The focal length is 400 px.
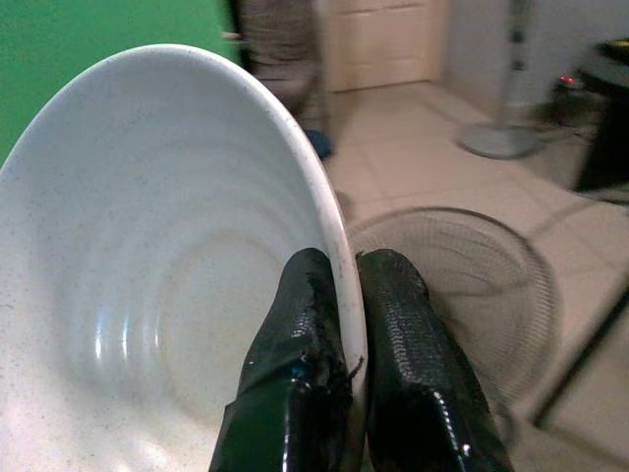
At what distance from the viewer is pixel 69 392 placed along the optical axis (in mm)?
139

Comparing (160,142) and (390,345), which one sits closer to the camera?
(390,345)

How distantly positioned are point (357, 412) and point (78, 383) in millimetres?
122

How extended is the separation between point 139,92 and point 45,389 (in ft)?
0.351

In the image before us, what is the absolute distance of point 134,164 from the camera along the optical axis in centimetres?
13.5

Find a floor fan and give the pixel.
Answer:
(462,285)

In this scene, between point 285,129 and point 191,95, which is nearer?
point 285,129

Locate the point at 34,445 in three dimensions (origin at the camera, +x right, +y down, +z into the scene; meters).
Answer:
(-0.097, 0.074, 0.138)

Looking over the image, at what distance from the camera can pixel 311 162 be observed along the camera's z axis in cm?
7.6

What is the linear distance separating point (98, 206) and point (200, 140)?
0.052 metres

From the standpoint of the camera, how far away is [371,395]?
0.063 m

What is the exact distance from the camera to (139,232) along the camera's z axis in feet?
0.467

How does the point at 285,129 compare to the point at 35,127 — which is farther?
the point at 35,127

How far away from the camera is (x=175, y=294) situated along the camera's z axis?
138 millimetres

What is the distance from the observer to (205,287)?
13.4cm

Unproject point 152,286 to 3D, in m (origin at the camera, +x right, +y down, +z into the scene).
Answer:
(-0.057, 0.020, 0.141)

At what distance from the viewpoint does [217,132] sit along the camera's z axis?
0.111 metres

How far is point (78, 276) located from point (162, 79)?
0.266ft
